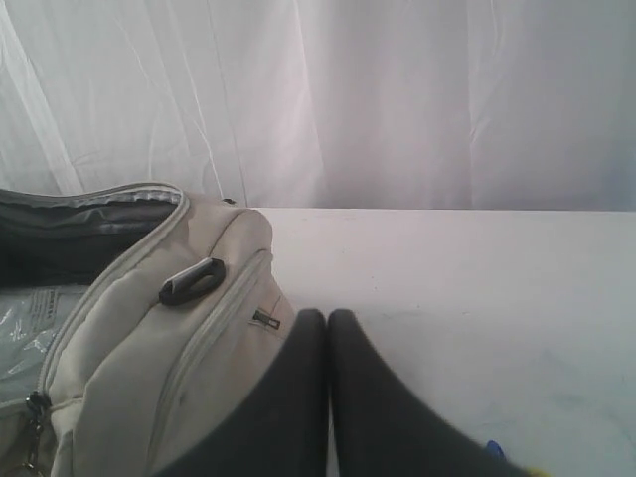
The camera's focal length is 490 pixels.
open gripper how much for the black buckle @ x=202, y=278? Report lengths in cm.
2.1 cm
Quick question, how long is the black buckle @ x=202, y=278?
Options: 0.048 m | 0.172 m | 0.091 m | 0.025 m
0.048 m
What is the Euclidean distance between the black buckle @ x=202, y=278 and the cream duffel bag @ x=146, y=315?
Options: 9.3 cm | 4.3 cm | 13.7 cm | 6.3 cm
4.3 cm
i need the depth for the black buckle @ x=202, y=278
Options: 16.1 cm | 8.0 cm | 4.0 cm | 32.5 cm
32.5 cm
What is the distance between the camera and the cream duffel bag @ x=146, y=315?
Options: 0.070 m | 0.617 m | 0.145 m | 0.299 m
0.299 m
